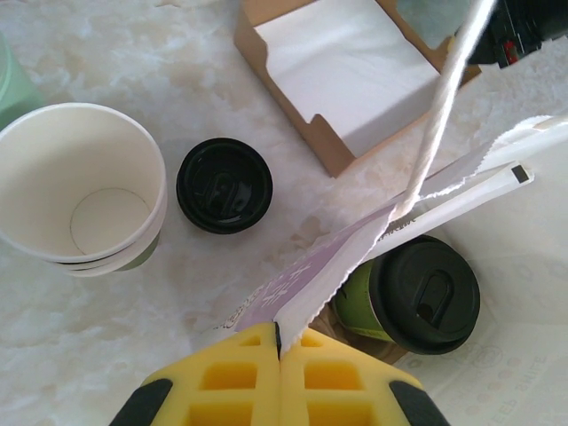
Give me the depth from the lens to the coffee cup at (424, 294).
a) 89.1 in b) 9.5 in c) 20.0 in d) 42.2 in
b
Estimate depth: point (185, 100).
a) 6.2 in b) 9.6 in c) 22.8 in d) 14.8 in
d
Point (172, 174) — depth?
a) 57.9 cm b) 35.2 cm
b
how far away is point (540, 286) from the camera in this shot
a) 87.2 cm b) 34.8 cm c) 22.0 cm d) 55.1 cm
c
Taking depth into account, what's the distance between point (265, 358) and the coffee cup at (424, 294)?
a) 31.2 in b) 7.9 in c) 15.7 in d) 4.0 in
b
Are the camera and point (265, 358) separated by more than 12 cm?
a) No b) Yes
a
